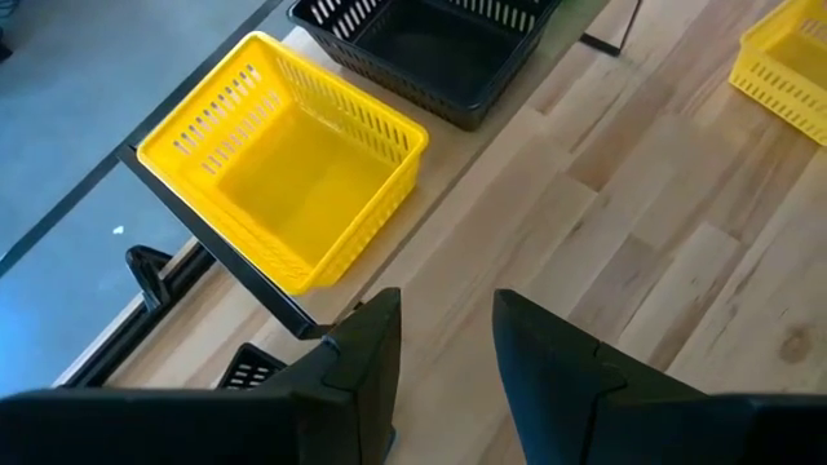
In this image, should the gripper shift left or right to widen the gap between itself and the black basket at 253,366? right
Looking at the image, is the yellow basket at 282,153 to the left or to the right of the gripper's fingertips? left
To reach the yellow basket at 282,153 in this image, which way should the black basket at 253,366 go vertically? up
